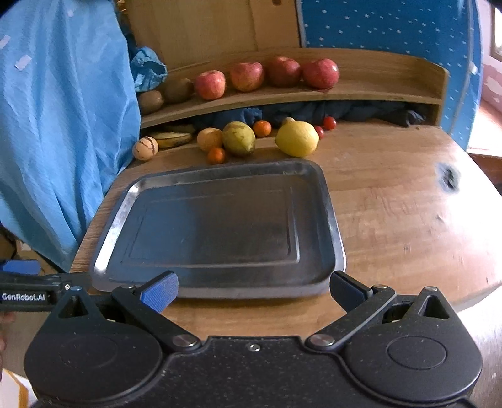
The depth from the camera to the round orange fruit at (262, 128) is 40cm.
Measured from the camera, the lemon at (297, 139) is 32cm away.
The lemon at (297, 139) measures 6cm across.
